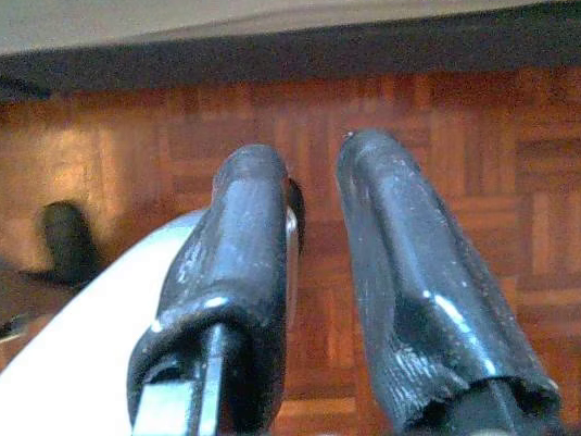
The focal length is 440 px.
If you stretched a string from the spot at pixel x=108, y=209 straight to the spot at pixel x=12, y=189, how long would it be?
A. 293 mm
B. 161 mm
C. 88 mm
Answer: B
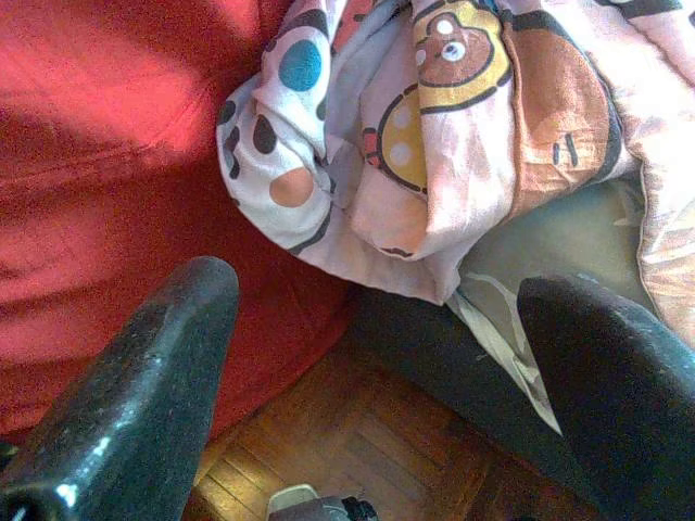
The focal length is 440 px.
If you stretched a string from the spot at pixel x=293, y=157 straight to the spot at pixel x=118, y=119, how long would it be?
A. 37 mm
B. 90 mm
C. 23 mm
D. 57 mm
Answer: B
